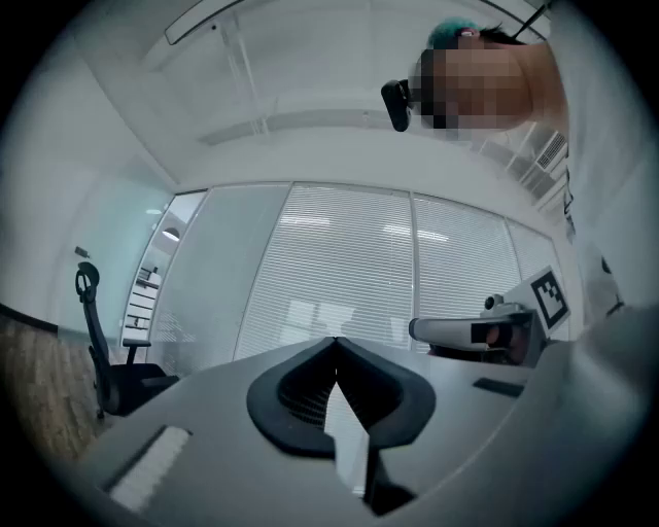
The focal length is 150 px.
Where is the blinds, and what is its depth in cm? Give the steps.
Position in the image: (350, 268)
Endpoints: (258, 270), (412, 270)
Apparent size = 412 - 258 = 154 px
Real size: about 109.4 cm
Depth = focal length * real size / apparent size = 150 * 109.4 / 154 = 106.6 cm
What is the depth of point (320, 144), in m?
1.577
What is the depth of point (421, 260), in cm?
101.7
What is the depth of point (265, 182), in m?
1.420
